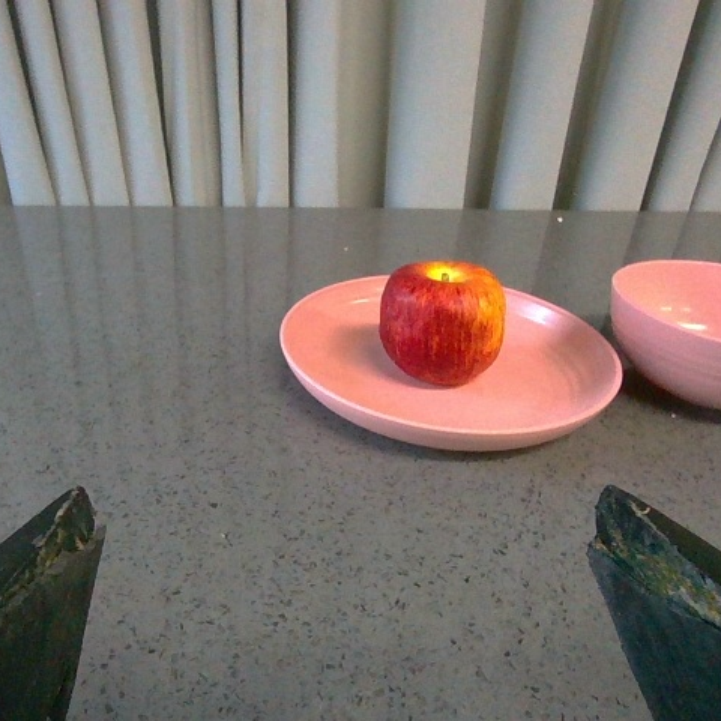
Consider the bowl at <712, 364>. Is the plate at <553, 379> to its right or its left in the image?

left

Hey, the gripper's getting a bit close to the apple — which way should it scoot sideways to back off?

left

